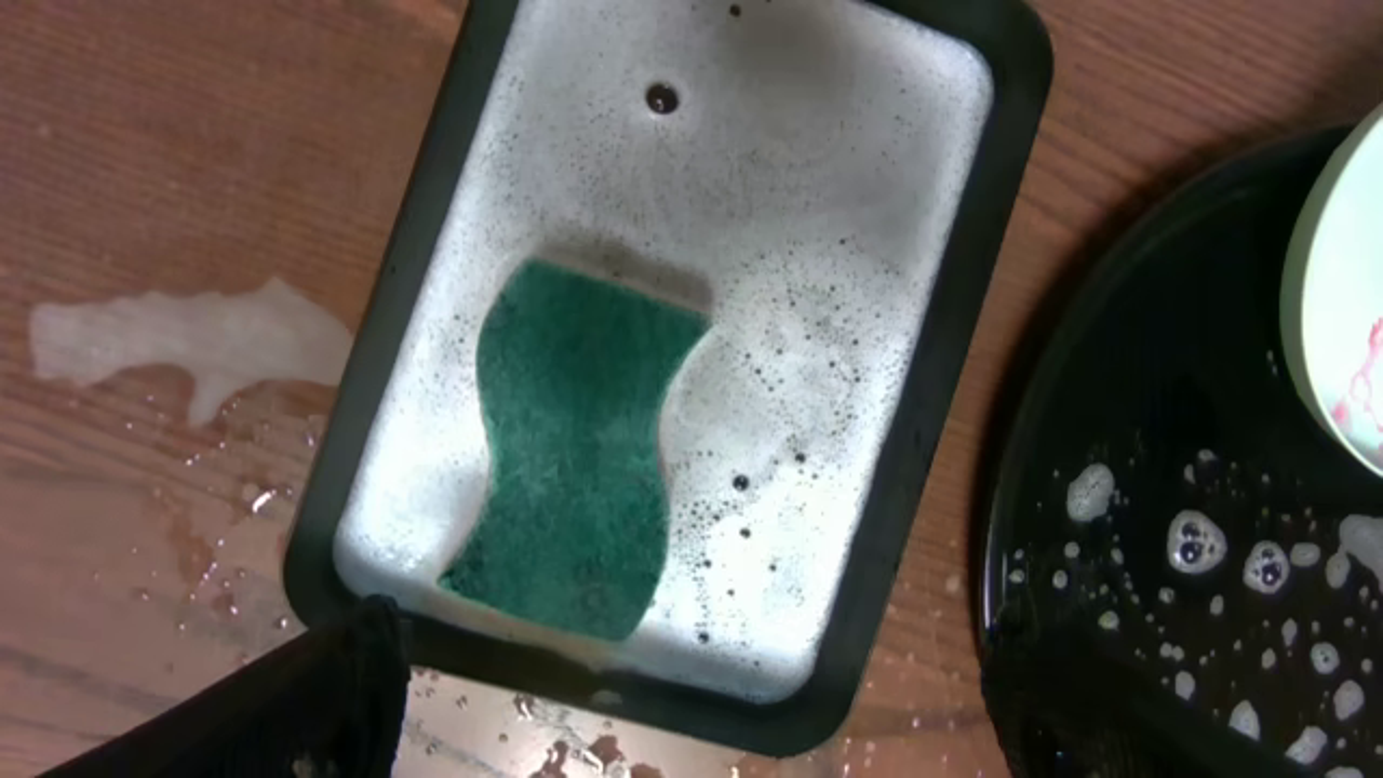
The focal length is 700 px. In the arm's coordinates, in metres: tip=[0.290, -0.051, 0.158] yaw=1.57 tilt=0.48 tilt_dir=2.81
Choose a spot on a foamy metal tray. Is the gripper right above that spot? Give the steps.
Foamy metal tray: at (867, 195)
Where the gripper would land: (621, 485)
Error right in the image ≈ 0.089 m
Error up in the image ≈ 0.106 m
Image right, in the arm's axes = (cos(yaw), sin(yaw)) = (cos(1.57), sin(1.57)) = (0.001, 1.000)
Image up, in the arm's axes = (-sin(yaw), cos(yaw)) = (-1.000, 0.001)
Move = error right * image right + error up * image up = 0.089 * (0.001, 1.000) + 0.106 * (-1.000, 0.001) = (-0.106, 0.089) m
New position = tip + move = (0.290, -0.051) + (-0.106, 0.089) = (0.184, 0.038) m
Distance to move = sqrt((-0.106)^2 + 0.089^2) = 0.138 m
Lined up (within 0.02 m)? 0.138 >= 0.02, so no
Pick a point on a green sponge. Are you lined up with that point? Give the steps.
Green sponge: at (575, 441)
Where the gripper would land: (621, 485)
Error right in the image ≈ -0.016 m
Error up in the image ≈ 0.015 m
Image right, in the arm's axes = (cos(yaw), sin(yaw)) = (cos(1.57), sin(1.57)) = (0.001, 1.000)
Image up, in the arm's axes = (-sin(yaw), cos(yaw)) = (-1.000, 0.001)
Move = error right * image right + error up * image up = -0.016 * (0.001, 1.000) + 0.015 * (-1.000, 0.001) = (-0.015, -0.016) m
New position = tip + move = (0.290, -0.051) + (-0.015, -0.016) = (0.275, -0.067) m
Distance to move = sqrt((-0.015)^2 + (-0.016)^2) = 0.022 m
Lined up (within 0.02 m)? 0.022 >= 0.02, so no
